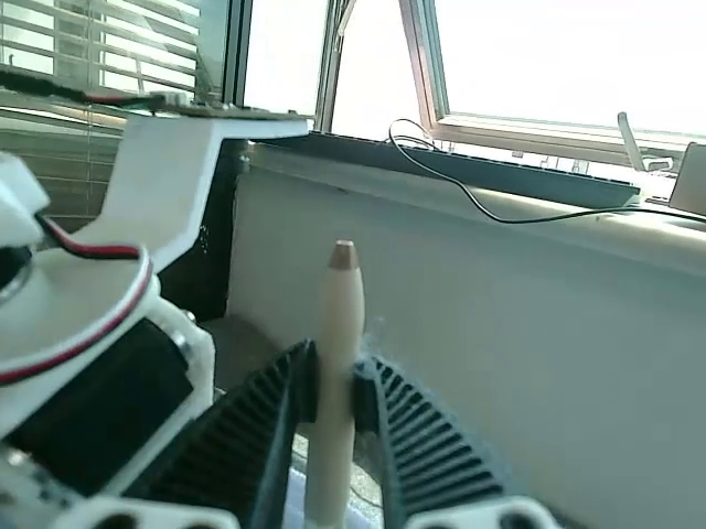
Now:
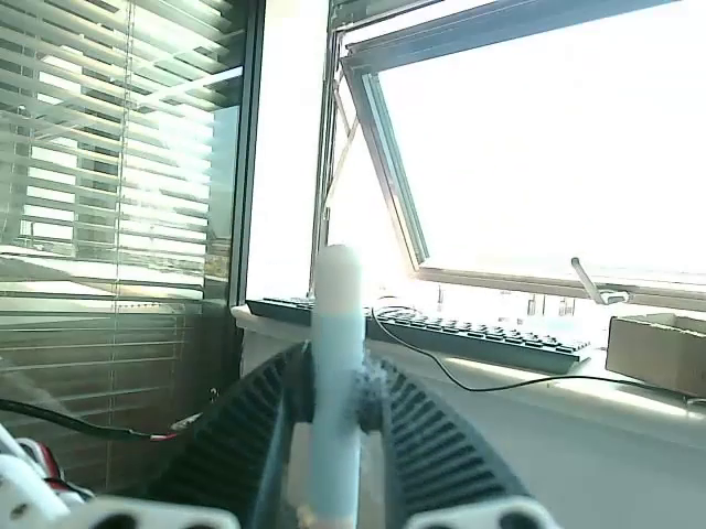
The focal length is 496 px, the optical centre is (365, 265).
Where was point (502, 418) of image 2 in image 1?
[527, 263]
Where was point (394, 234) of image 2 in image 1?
[414, 86]
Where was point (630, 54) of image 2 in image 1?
out of view
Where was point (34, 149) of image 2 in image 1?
out of view
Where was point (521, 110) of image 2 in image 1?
out of view
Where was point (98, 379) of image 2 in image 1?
[73, 199]
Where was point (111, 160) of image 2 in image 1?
out of view
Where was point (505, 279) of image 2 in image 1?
[534, 140]
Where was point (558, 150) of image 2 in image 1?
out of view
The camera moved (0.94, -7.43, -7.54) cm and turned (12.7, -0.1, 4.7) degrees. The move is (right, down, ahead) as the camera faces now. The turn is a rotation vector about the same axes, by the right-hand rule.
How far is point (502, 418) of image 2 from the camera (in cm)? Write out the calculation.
Match in image 1: (527, 263)
Lens distortion: small
Without the rotation = (527, 263) rotated by (-12.7, 0.1, -4.7) degrees = (535, 361)
Parallax in y = 361 - 418 = -57 px
Pixels from centre = 361 - 265 = 96 px
Depth = (focal length × move down - pixels from centre × move ahead) / parallax = (496 × (-7.43) - 96 × (-7.54)) / (-57) = (-3685.28 - (-723.84)) / (-57) = -2961.44 / (-57) = 52.0 cm
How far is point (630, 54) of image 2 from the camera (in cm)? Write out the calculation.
Match in image 1: out of view, so can't triangulate
Depth by eye ≈ 77.2 cm
